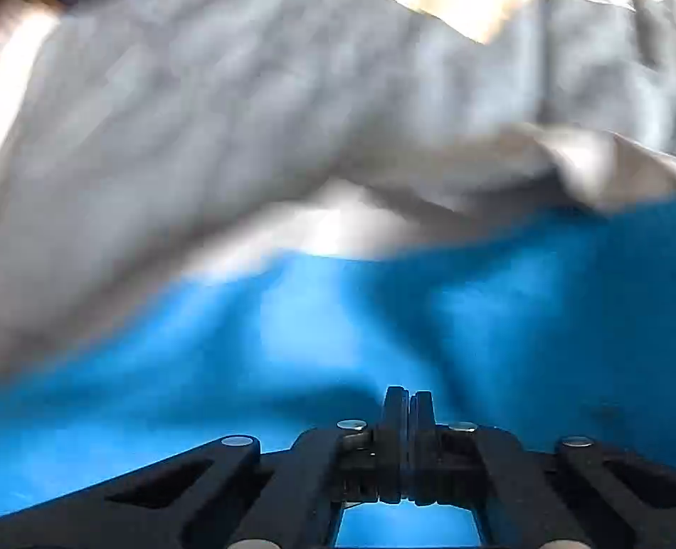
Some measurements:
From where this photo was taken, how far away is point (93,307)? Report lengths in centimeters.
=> 23.0
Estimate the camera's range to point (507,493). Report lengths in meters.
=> 0.072
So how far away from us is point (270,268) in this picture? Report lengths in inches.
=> 7.3
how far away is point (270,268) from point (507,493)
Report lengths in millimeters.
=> 129
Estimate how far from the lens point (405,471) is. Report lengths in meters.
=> 0.099
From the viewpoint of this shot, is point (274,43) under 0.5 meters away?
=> Yes
